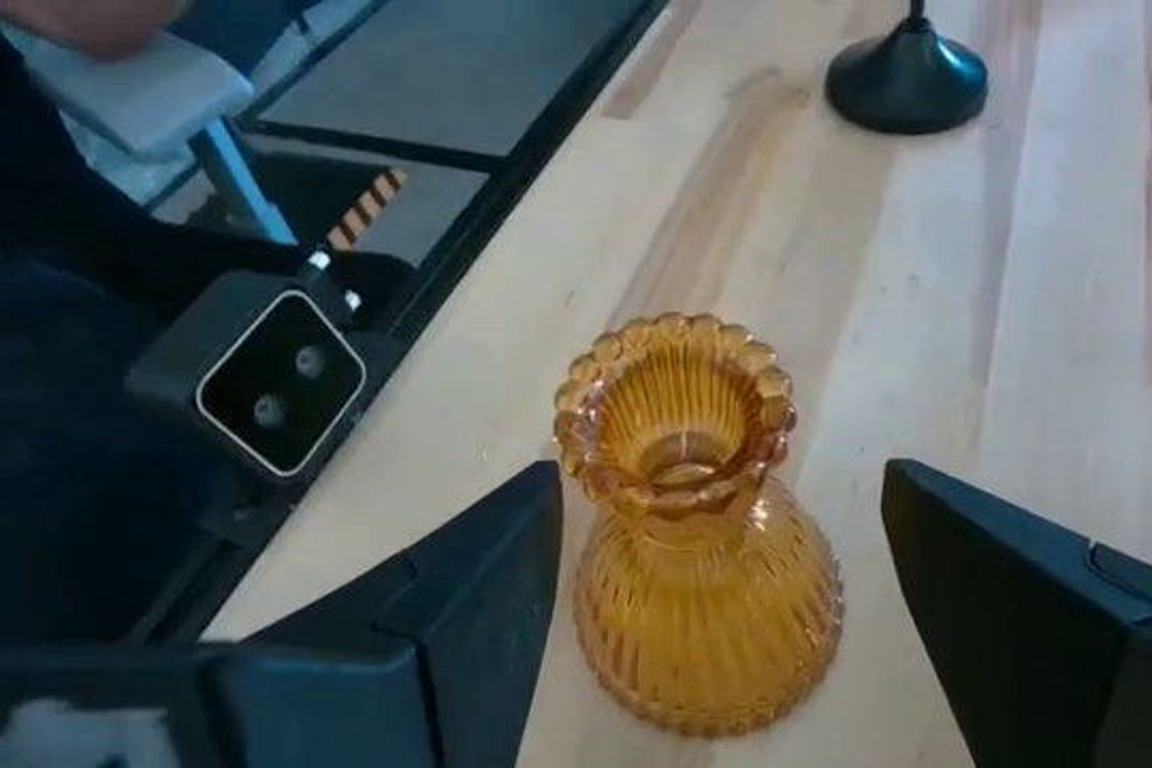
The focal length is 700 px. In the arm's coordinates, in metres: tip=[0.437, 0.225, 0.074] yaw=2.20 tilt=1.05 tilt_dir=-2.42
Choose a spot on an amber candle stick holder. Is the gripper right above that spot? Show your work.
Amber candle stick holder: pixel (707, 600)
Spot straight below the gripper: (741, 501)
Error right in the image ≈ -0.011 m
Error up in the image ≈ 0.002 m
Image right, in the arm's axes = (cos(yaw), sin(yaw)) = (cos(2.20), sin(2.20)) = (-0.589, 0.808)
Image up, in the arm's axes = (-sin(yaw), cos(yaw)) = (-0.808, -0.589)
Move = error right × image right + error up × image up = -0.011 × (-0.589, 0.808) + 0.002 × (-0.808, -0.589) = (0.005, -0.010) m
New position = tip + move = (0.437, 0.225) + (0.005, -0.010) = (0.442, 0.215) m
Distance to move = √(0.005² + (-0.010)²) = 0.011 m
Lined up (within 0.02 m)? 0.011 < 0.02, so yes
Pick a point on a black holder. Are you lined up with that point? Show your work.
Black holder: pixel (905, 84)
Spot straight below the gripper: (741, 501)
Error right in the image ≈ 0.076 m
Error up in the image ≈ 0.222 m
Image right, in the arm's axes = (cos(yaw), sin(yaw)) = (cos(2.20), sin(2.20)) = (-0.589, 0.808)
Image up, in the arm's axes = (-sin(yaw), cos(yaw)) = (-0.808, -0.589)
Move = error right × image right + error up × image up = 0.076 × (-0.589, 0.808) + 0.222 × (-0.808, -0.589) = (-0.224, -0.069) m
New position = tip + move = (0.437, 0.225) + (-0.224, -0.069) = (0.213, 0.156) m
Distance to move = √((-0.224)² + (-0.069)²) = 0.234 m
Lined up (within 0.02 m)? 0.234 ≥ 0.02, so no
